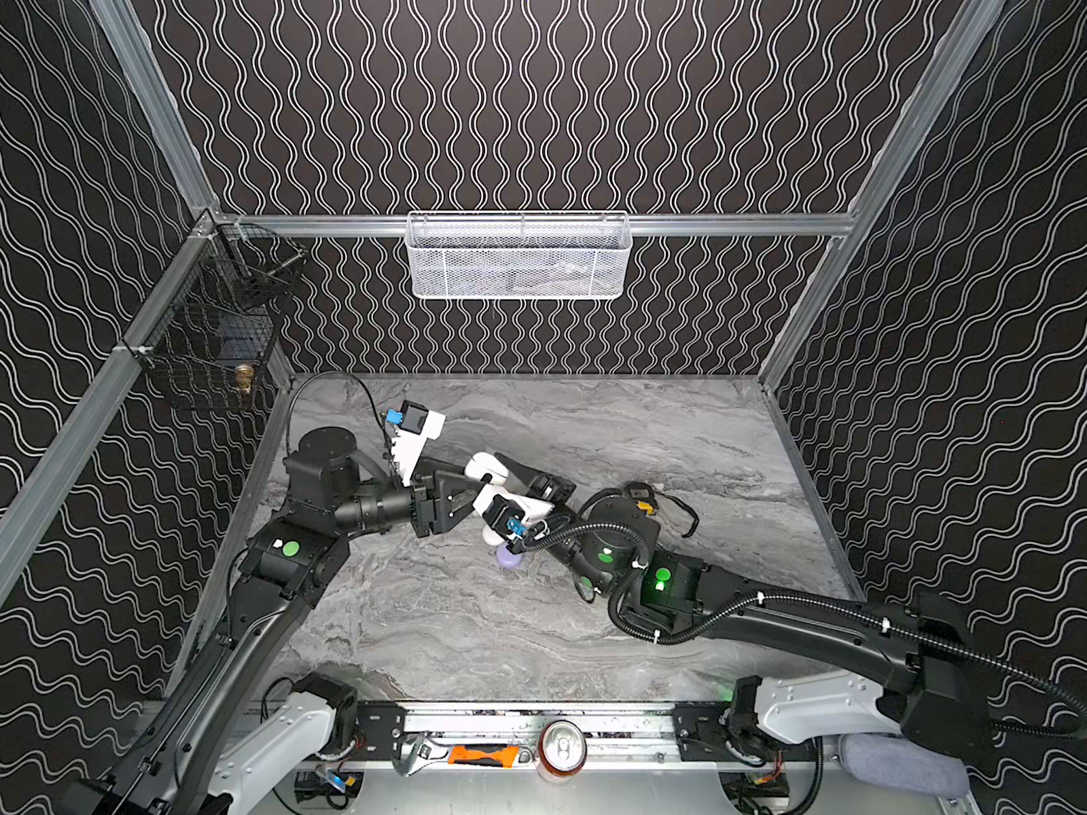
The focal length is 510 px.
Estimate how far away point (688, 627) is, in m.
0.51
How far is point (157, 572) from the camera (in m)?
0.82
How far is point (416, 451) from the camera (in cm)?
57.7
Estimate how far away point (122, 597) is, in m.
0.73
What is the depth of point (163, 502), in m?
0.82
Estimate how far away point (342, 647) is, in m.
0.84
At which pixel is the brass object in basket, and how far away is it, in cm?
(242, 373), 82.5 cm
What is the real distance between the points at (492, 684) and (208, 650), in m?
0.49
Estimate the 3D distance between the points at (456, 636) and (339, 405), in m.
0.61
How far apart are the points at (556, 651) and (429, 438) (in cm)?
47.2
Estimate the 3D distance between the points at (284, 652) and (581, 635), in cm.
49.2
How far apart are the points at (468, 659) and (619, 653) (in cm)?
25.0
